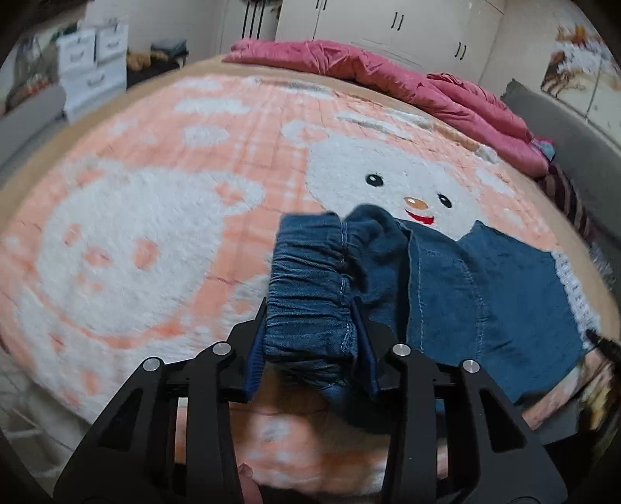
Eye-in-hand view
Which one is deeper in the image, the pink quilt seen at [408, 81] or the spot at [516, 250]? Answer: pink quilt seen at [408, 81]
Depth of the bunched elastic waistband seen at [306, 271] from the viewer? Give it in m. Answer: 0.115
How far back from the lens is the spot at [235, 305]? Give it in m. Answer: 0.143
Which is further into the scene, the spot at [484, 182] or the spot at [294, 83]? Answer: spot at [294, 83]
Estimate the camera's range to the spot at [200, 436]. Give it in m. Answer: 0.039
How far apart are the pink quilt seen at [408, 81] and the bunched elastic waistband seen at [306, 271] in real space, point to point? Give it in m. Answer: 1.039
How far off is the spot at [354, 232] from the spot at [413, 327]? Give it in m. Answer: 0.066
